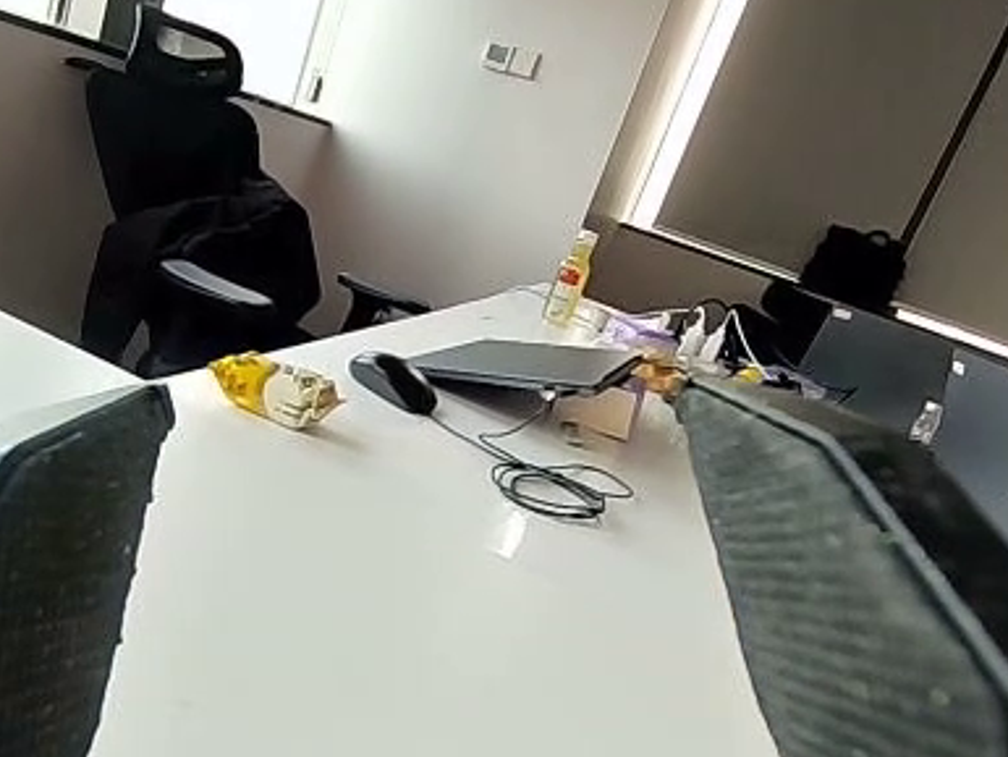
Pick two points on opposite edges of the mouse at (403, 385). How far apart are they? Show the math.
Real size ≈ 9.1 cm
Edges: (359, 356), (435, 407)
Apparent size = sqrt((435 - 359)^2 + (407 - 356)^2) = 92 px
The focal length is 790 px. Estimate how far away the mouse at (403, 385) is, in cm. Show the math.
Distance from the camera = focal length * real size / apparent size = 790 * 9.1 / 92 = 78.1 cm
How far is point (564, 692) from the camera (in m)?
0.422
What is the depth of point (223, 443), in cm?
56.3
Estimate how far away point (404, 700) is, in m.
0.373
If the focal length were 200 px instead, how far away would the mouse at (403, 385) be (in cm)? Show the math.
Distance from the camera = focal length * real size / apparent size = 200 * 9.1 / 92 = 19.8 cm
